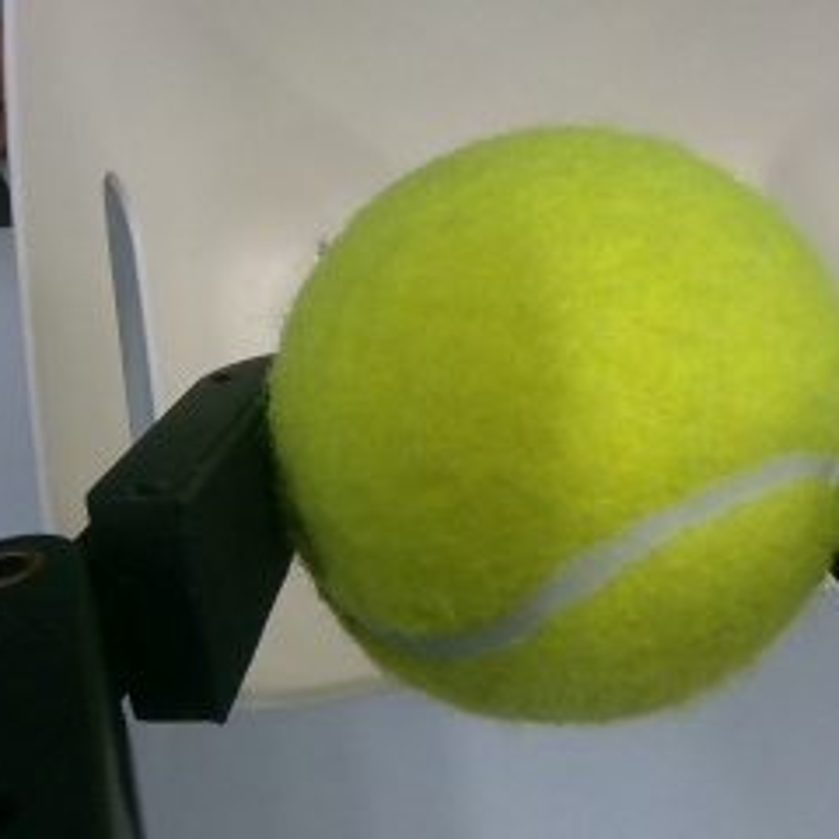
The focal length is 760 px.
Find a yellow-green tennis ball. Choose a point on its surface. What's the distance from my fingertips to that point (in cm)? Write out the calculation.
Where the fingertips would meet: pixel (555, 463), depth ≈ 11.2 cm
Yellow-green tennis ball: pixel (564, 379), depth ≈ 6.8 cm
Ahead = object depth − fingertip depth = 6.8 − 11.2 = -4.4 cm
Right of the fingertips ≈ -0.3 cm
Down from the fingertips ≈ -1.0 cm
Distance = √(ahead² + right² + down²) = √((-4.4)² + (-0.3)² + (-1.0)²) = 4.5 cm
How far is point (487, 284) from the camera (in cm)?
7.0
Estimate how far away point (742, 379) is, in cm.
7.1
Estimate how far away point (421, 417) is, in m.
0.070
